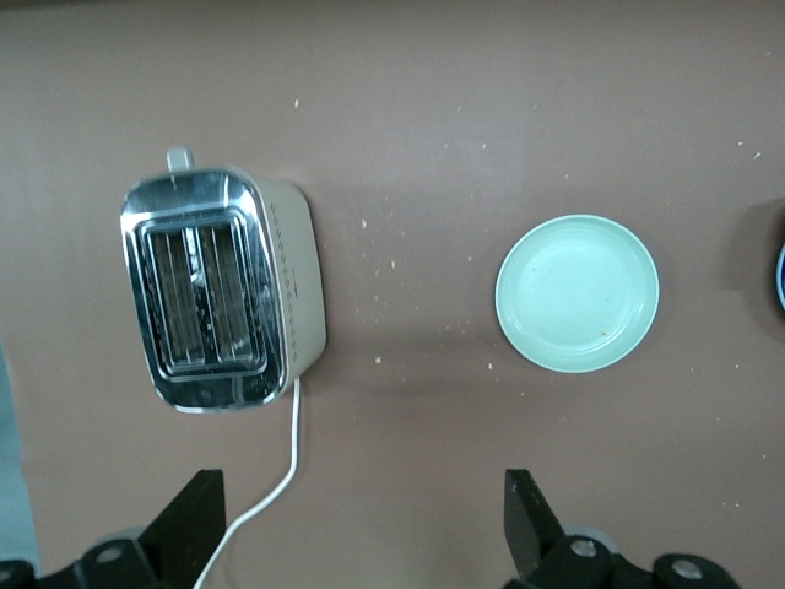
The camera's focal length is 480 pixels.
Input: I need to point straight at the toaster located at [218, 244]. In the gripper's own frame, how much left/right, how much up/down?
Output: 18.0 cm to the left, then 9.1 cm up
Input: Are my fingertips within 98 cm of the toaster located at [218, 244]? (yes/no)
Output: yes
